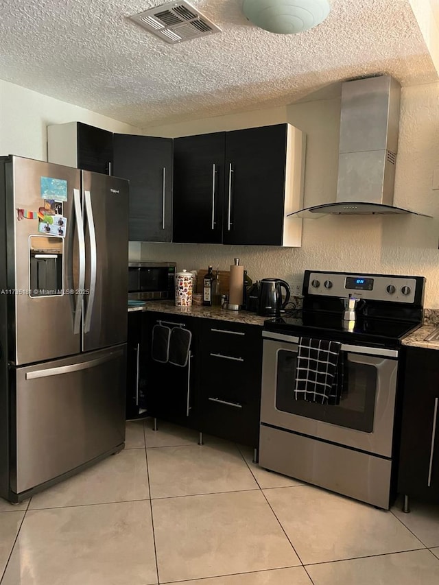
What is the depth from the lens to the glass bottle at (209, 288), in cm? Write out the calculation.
Edge pixels: (210, 266), (206, 305)
Actual size across the line of sight ≈ 28.4 cm
Size in pixels = √((210 − 206)² + (305 − 266)²) = 39 px
Focal length ≈ 440 px
Distance from the camera = focal length × actual size / size in pixels = 440 × 28.4 / 39 = 320.4 cm
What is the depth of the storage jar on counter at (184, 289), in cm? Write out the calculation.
Edge pixels: (184, 269), (183, 307)
Actual size across the line of sight ≈ 26.9 cm
Size in pixels = √((184 − 183)² + (307 − 269)²) = 38 px
Distance from the camera = focal length × actual size / size in pixels = 440 × 26.9 / 38 = 311.5 cm
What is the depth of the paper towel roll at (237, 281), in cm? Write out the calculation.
Edge pixels: (237, 258), (234, 309)
Actual size across the line of sight ≈ 35.4 cm
Size in pixels = √((237 − 234)² + (309 − 258)²) = 51 px
Distance from the camera = focal length × actual size / size in pixels = 440 × 35.4 / 51 = 305.4 cm
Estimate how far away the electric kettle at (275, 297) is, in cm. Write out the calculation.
Edge pixels: (273, 278), (273, 316)
Actual size across the line of sight ≈ 24.4 cm
Size in pixels = 316 − 278 = 38 px
Distance from the camera = focal length × actual size / size in pixels = 440 × 24.4 / 38 = 282.5 cm
